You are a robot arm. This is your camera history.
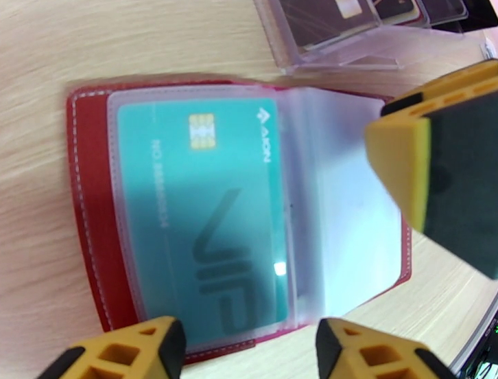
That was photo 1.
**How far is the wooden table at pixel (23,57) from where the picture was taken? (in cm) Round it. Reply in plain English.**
The range from the camera to the wooden table at pixel (23,57) is 7 cm.

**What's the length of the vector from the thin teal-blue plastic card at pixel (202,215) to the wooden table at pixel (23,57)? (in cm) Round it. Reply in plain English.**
The Euclidean distance from the thin teal-blue plastic card at pixel (202,215) to the wooden table at pixel (23,57) measures 9 cm.

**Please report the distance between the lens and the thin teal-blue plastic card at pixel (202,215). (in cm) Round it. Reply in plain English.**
Seen from the camera, the thin teal-blue plastic card at pixel (202,215) lies at a depth of 9 cm.

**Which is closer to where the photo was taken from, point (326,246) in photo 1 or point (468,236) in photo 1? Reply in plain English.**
Out of point (326,246) in photo 1 and point (468,236) in photo 1, closest to the camera is point (468,236) in photo 1.

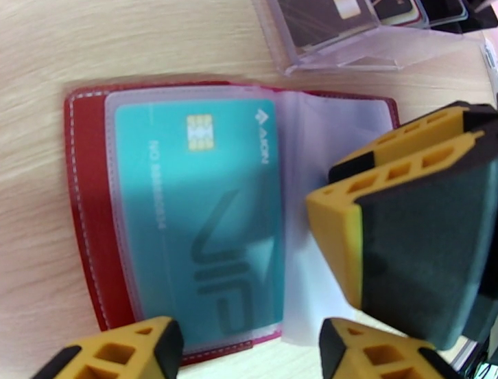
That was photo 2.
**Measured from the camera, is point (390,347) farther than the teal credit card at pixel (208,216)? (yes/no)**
No

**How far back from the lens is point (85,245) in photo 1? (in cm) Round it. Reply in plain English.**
The distance from the camera to point (85,245) in photo 1 is 8 cm.

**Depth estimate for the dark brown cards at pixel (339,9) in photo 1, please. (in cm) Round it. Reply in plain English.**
Seen from the camera, the dark brown cards at pixel (339,9) in photo 1 lies at a depth of 9 cm.

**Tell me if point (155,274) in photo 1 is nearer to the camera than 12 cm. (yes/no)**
Yes

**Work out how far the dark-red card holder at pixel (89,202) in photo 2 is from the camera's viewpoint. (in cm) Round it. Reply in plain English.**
The dark-red card holder at pixel (89,202) in photo 2 appears at a camera distance of 8 cm.

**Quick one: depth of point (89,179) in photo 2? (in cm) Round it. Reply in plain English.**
Along the camera's viewing axis, point (89,179) in photo 2 is 8 cm out.

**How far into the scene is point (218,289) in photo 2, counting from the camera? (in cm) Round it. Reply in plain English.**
By my estimate, point (218,289) in photo 2 is 10 cm from the camera.

